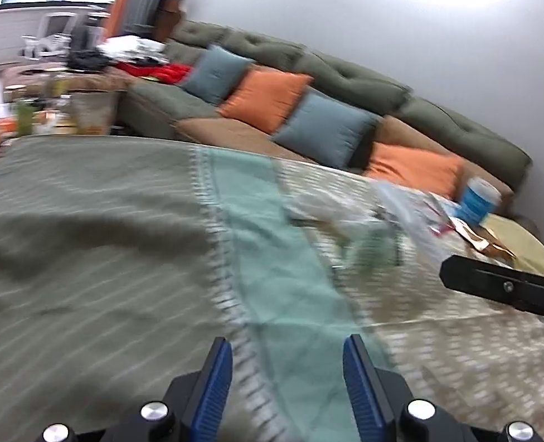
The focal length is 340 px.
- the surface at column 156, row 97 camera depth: 1.77 m
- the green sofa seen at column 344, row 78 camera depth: 1.64 m
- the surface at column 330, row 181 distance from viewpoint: 0.38 m
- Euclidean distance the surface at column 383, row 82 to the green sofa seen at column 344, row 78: 0.20 m
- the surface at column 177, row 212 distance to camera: 0.24 m
